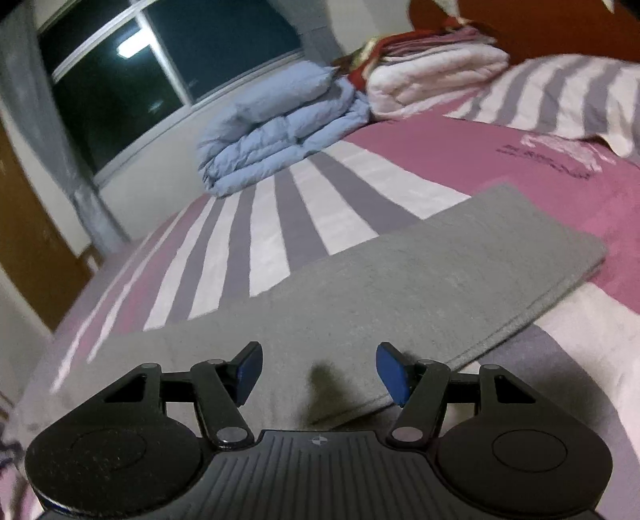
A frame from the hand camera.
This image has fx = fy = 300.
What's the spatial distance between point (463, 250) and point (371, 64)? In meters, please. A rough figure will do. 0.69
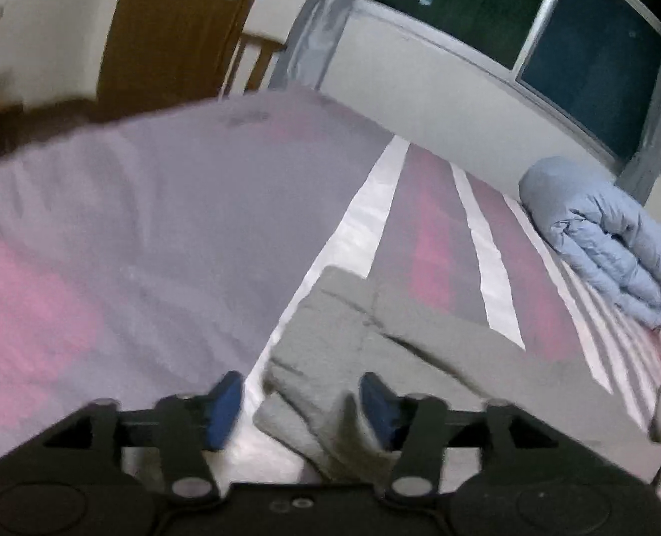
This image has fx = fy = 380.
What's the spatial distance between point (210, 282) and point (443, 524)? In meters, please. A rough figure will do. 0.23
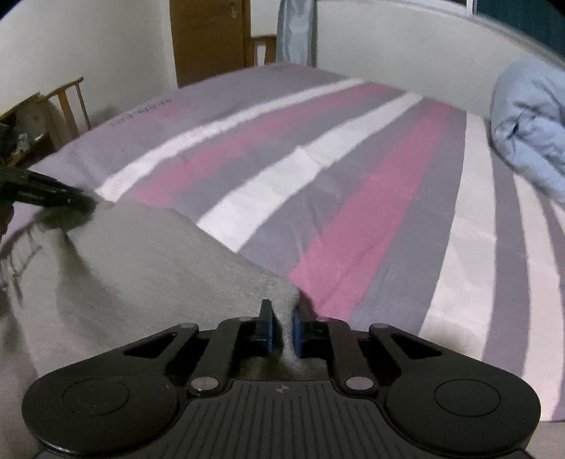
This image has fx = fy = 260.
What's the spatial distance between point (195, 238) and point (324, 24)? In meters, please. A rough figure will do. 1.40
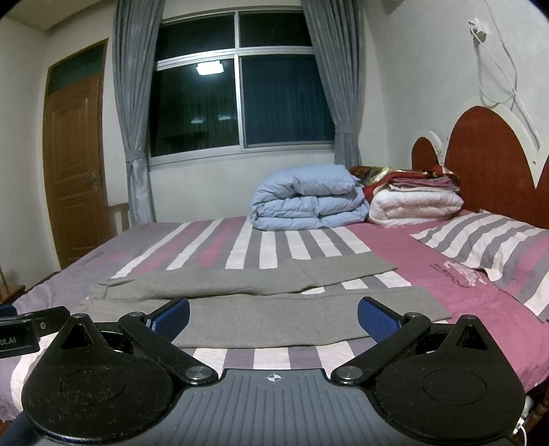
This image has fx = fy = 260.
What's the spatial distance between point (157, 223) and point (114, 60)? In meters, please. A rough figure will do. 1.50
